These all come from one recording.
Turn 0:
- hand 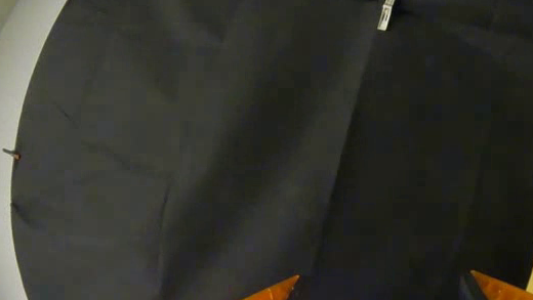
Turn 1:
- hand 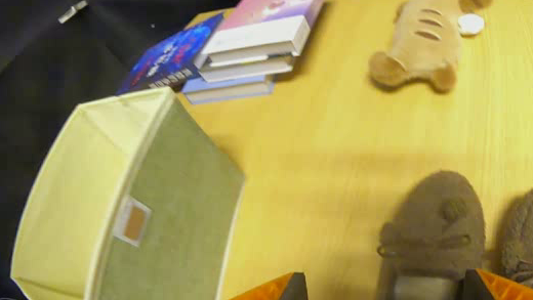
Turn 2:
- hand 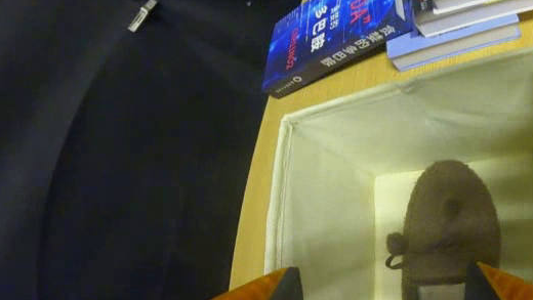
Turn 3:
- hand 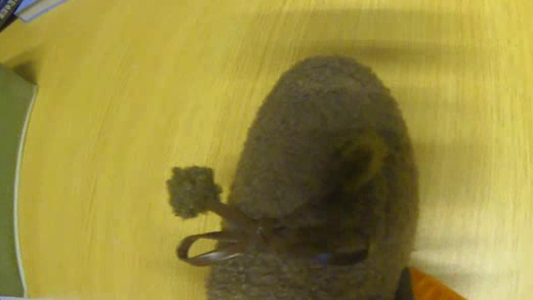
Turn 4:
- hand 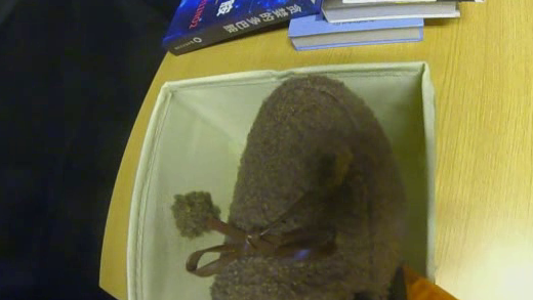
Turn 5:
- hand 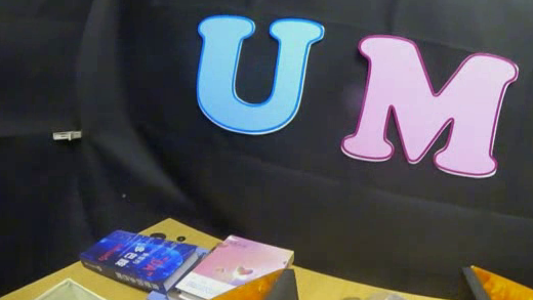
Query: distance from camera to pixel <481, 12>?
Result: around 56.0 centimetres
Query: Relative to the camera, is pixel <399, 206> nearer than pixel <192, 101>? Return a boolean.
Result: true
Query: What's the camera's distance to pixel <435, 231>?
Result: around 71.8 centimetres
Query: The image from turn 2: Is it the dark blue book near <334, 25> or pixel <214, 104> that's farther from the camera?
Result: pixel <214, 104>
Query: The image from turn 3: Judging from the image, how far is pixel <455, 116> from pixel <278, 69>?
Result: around 12.4 centimetres
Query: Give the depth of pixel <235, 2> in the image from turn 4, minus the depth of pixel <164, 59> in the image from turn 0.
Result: -47.8 centimetres
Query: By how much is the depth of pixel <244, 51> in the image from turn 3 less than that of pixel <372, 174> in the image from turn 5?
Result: 51.1 centimetres
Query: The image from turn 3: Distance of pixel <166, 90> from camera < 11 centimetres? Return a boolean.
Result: false
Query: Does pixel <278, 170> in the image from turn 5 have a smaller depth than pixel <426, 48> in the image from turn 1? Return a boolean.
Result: false
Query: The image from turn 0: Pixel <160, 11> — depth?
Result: around 94.6 centimetres
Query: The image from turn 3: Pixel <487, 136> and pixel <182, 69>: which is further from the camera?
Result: pixel <182, 69>
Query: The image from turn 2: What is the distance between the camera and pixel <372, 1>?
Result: around 38.4 centimetres
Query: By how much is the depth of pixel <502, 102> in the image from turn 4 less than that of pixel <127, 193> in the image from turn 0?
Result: 58.0 centimetres
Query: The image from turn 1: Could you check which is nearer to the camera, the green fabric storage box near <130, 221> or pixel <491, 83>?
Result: the green fabric storage box near <130, 221>
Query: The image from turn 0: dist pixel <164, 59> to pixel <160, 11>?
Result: around 20.6 centimetres
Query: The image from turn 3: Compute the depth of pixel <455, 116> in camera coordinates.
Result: around 17.7 centimetres
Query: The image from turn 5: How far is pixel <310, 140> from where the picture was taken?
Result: around 80.3 centimetres
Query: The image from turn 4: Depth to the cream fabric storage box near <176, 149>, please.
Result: around 27.1 centimetres
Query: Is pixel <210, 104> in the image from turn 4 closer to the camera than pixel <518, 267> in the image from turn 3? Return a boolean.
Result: false
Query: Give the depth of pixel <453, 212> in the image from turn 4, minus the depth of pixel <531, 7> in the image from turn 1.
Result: -13.5 centimetres
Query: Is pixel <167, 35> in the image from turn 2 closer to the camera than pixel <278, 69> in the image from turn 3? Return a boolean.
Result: false
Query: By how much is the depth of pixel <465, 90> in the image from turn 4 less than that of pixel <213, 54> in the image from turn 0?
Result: 56.0 centimetres
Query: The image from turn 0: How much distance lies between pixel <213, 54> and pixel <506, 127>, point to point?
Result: around 79.4 centimetres
